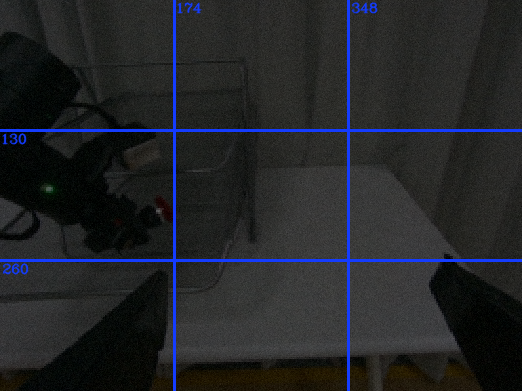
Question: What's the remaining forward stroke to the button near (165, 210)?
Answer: approximately 0.264 m

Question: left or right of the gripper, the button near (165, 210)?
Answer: left

